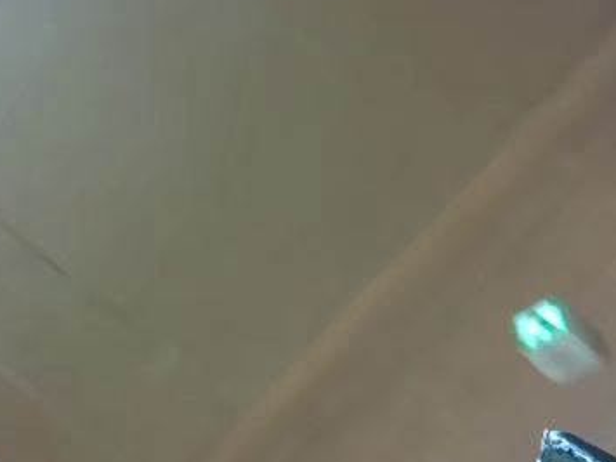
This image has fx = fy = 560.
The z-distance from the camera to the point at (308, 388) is 22.4 in.
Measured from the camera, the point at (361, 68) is 23.5 in away.
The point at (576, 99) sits 22.1 in from the camera.
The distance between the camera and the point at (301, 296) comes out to 25.0 in.
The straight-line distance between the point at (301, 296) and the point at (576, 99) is 13.3 in.
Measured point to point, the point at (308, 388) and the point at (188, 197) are 9.3 in apart.
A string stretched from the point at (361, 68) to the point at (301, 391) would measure 13.3 in.
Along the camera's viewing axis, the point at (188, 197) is 23.5 in out.
